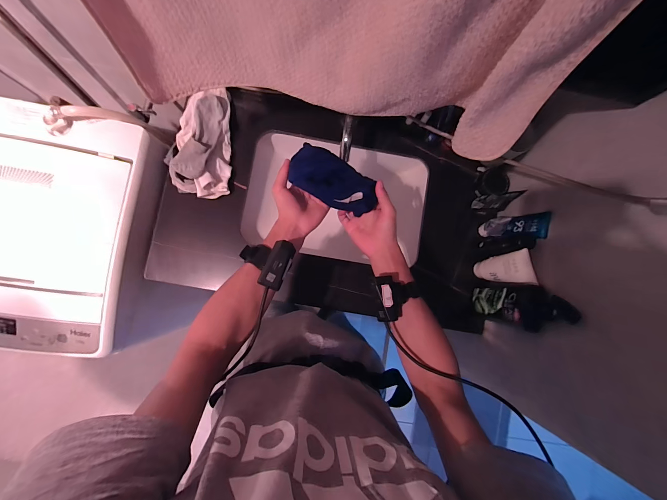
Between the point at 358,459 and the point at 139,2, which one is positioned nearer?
the point at 358,459

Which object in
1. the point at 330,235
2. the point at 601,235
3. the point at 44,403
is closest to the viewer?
the point at 601,235

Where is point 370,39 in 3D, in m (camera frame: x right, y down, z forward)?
(0.042, -0.237, 0.316)

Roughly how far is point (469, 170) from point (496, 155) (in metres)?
0.337

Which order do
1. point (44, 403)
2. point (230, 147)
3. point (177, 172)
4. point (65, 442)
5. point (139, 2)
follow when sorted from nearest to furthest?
point (65, 442), point (139, 2), point (177, 172), point (230, 147), point (44, 403)

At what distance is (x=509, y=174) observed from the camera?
66.5 centimetres

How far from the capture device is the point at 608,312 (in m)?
0.391

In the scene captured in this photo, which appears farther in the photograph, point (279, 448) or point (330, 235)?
point (330, 235)

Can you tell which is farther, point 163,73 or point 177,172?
point 177,172

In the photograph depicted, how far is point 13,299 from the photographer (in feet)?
1.979

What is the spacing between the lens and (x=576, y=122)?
50.3 centimetres

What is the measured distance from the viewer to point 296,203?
47.6cm

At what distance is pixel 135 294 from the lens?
2.077 feet

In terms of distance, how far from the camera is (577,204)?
0.459 metres

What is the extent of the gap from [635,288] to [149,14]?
28.05 inches

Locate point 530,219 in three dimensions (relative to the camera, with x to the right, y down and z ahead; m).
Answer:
(0.398, -0.061, 0.567)

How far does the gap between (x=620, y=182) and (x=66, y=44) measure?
1.134 m

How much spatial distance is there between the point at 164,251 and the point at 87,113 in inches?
12.44

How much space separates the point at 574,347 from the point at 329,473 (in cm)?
40.3

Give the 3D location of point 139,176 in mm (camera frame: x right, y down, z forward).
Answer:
(-412, -156, 595)

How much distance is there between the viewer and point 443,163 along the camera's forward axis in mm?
702

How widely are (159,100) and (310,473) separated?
0.532 m

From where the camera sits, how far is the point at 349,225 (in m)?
0.528
